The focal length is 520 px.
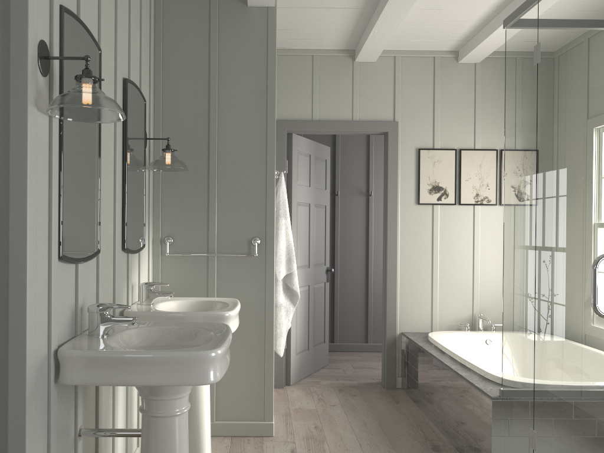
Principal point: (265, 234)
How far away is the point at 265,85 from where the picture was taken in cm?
326

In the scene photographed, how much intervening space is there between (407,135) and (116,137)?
2690 mm

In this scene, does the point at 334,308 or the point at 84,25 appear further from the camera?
the point at 334,308

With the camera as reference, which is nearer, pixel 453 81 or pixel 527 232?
pixel 527 232

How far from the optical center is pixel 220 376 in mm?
1727

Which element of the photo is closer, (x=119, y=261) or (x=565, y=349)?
(x=565, y=349)

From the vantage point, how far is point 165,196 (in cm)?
326

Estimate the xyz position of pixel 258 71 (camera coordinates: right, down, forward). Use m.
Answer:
(-0.05, -1.02, 3.26)

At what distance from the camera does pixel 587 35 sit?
1.95 metres

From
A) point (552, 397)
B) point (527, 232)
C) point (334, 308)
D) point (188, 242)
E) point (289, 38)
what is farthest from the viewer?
point (334, 308)

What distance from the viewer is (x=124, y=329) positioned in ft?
6.74

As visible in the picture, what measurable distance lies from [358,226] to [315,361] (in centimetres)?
159

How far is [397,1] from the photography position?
3160 millimetres

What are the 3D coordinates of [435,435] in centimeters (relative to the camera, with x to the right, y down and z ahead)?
(108, 127, 330)

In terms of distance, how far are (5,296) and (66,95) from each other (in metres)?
0.61

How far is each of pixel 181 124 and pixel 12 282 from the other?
6.45 feet

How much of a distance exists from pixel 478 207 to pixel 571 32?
2373mm

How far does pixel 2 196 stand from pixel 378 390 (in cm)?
350

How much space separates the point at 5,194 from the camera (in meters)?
1.49

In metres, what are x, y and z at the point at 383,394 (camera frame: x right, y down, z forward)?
(0.93, 1.27, 4.12)

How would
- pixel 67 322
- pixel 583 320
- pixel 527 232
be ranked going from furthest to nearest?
pixel 527 232
pixel 583 320
pixel 67 322

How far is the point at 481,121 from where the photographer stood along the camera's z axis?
4.30m

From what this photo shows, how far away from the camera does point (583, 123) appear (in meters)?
1.98
